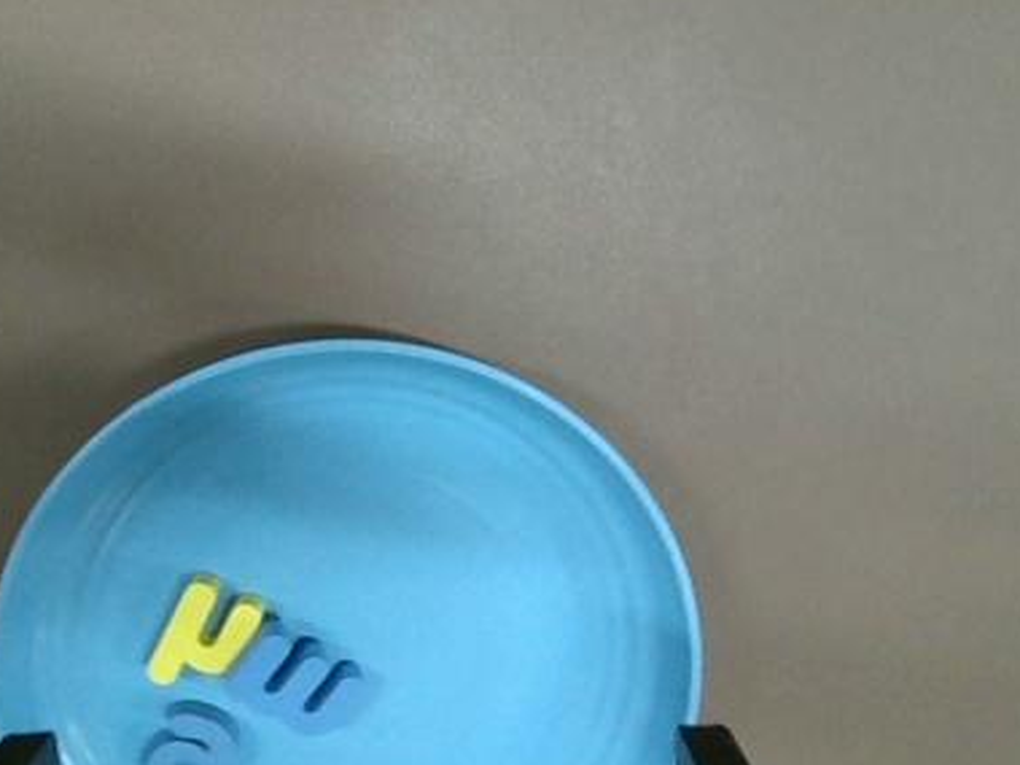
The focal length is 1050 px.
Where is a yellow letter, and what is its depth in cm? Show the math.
Pixel: (184, 647)
Endpoints: (170, 622), (238, 655)
Size in the image = √((238 − 170)² + (655 − 622)²) = 76 px
Physical size ≈ 2.1 cm
Distance = focal length × physical size ÷ size in the image = 1050 × 2.1 ÷ 76 = 29.0 cm
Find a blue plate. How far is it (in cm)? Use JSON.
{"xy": [413, 763], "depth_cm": 31.3}
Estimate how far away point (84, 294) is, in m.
0.285
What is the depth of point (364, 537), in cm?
30.0
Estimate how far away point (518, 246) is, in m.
0.291
